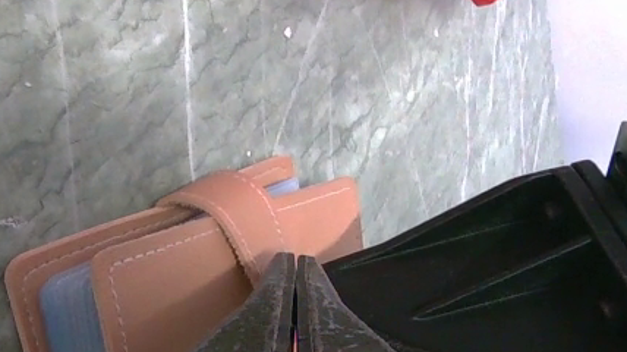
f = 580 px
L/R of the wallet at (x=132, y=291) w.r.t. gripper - left
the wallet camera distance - 5 inches
